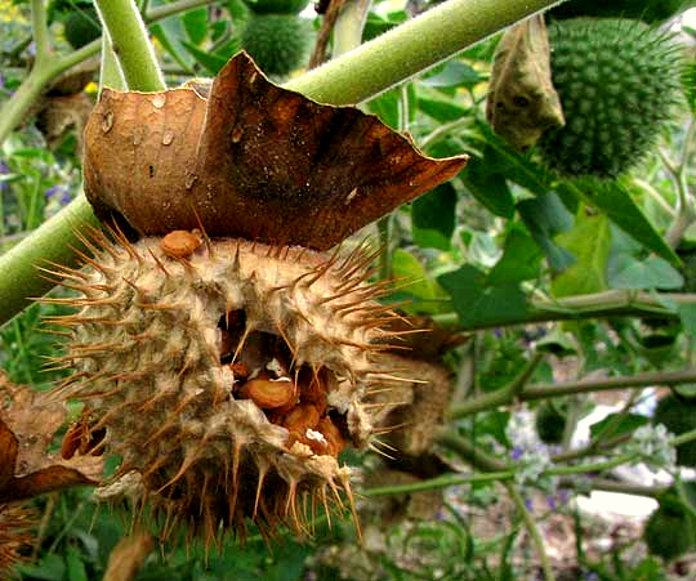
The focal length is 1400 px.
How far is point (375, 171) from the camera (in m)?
0.17
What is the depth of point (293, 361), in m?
0.16
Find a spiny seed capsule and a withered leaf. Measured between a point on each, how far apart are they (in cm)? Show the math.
Spiny seed capsule: pixel (227, 374), depth ≈ 15.8 cm
Withered leaf: pixel (249, 161), depth ≈ 16.2 cm
Offset across the image ≈ 2.4 cm
Depth offset = 16.2 − 15.8 = 0.4 cm
Straight-line distance = √(offset across the image² + depth offset²) = √(2.4² + 0.4²) = 2.4 cm
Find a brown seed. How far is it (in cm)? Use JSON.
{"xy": [268, 392], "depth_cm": 16.0}
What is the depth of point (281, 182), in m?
0.16
